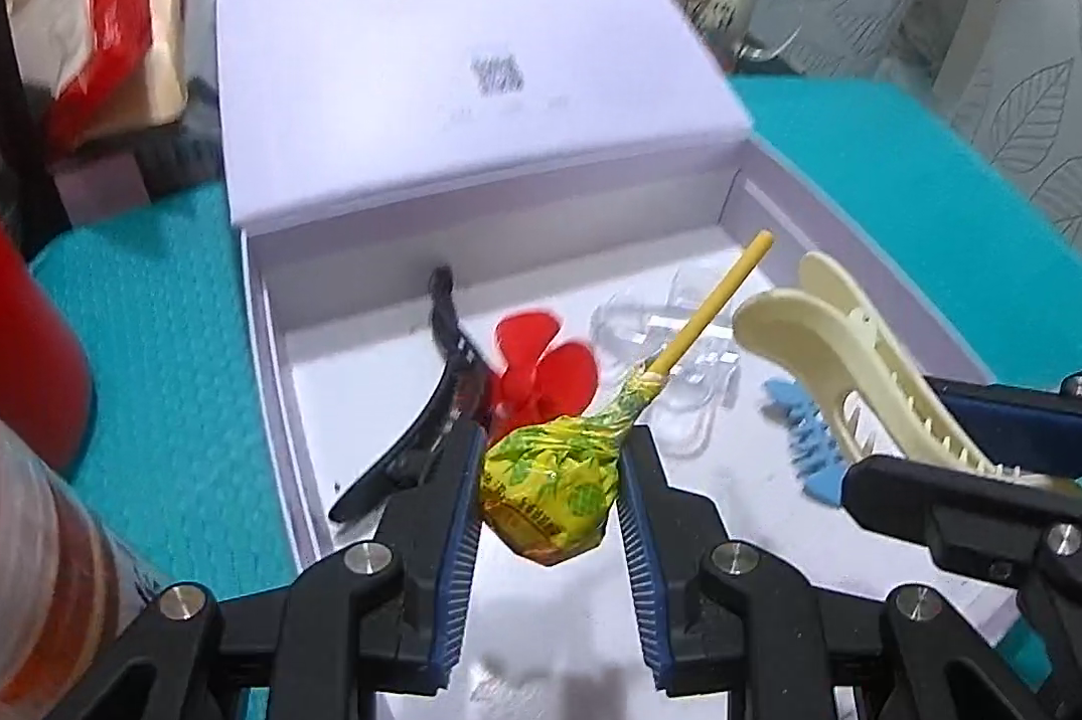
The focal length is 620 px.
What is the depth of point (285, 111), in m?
0.212
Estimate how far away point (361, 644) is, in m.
0.066
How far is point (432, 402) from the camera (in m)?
0.194
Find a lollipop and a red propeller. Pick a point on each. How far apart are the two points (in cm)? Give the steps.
Lollipop: pixel (549, 482), depth ≈ 10.0 cm
Red propeller: pixel (537, 387), depth ≈ 19.0 cm
Gap in the image plane ≈ 0.3 cm
Depth gap = 19.0 - 10.0 = 9.0 cm
Distance = sqrt(gap in the image plane^2 + depth gap^2) = sqrt(0.3^2 + 9.0^2) = 9.0 cm
